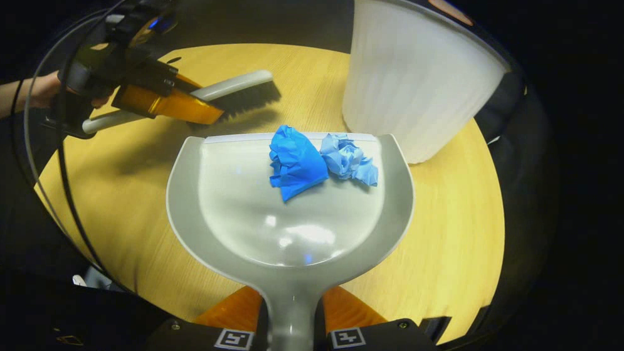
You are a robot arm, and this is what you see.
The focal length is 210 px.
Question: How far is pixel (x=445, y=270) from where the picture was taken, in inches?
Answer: 6.6 in

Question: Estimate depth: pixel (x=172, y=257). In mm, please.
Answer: 150 mm

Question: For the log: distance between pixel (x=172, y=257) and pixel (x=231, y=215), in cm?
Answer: 8.8 cm

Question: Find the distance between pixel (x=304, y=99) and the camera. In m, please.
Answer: 0.282 m

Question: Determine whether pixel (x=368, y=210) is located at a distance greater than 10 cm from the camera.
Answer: yes

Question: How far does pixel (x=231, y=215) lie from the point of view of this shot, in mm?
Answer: 149 mm

